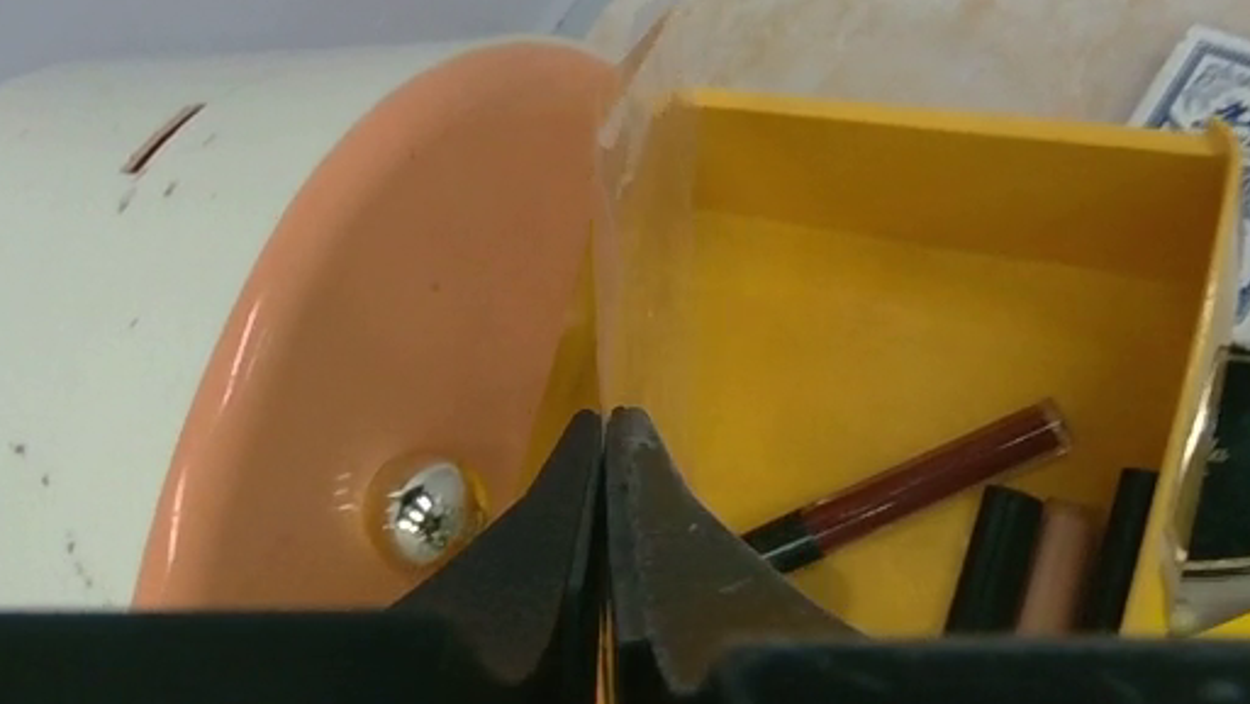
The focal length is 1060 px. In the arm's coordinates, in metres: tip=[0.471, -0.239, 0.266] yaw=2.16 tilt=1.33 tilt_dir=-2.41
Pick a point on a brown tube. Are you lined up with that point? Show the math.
Brown tube: at (1066, 527)
Spot straight below the gripper: (895, 574)
Gap right in the image ≈ 0.042 m
Gap up in the image ≈ 0.005 m
Image right, in the arm's axes = (cos(yaw), sin(yaw)) = (cos(2.16), sin(2.16)) = (-0.556, 0.831)
Image up, in the arm's axes = (-sin(yaw), cos(yaw)) = (-0.831, -0.556)
Move = gap right × image right + gap up × image up = 0.042 × (-0.556, 0.831) + 0.005 × (-0.831, -0.556) = (-0.028, 0.032) m
New position = tip + move = (0.471, -0.239) + (-0.028, 0.032) = (0.443, -0.207) m
Length of the move = √((-0.028)² + 0.032²) = 0.043 m
Lined up (within 0.02 m)? 0.043 ≥ 0.02, so no
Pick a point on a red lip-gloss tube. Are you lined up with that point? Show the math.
Red lip-gloss tube: at (1024, 437)
Spot straight below the gripper: (895, 574)
Gap right in the image ≈ 0.036 m
Gap up in the image ≈ 0.028 m
Image right, in the arm's axes = (cos(yaw), sin(yaw)) = (cos(2.16), sin(2.16)) = (-0.556, 0.831)
Image up, in the arm's axes = (-sin(yaw), cos(yaw)) = (-0.831, -0.556)
Move = gap right × image right + gap up × image up = 0.036 × (-0.556, 0.831) + 0.028 × (-0.831, -0.556) = (-0.043, 0.014) m
New position = tip + move = (0.471, -0.239) + (-0.043, 0.014) = (0.428, -0.225) m
Length of the move = √((-0.043)² + 0.014²) = 0.045 m
Lined up (within 0.02 m)? 0.045 ≥ 0.02, so no
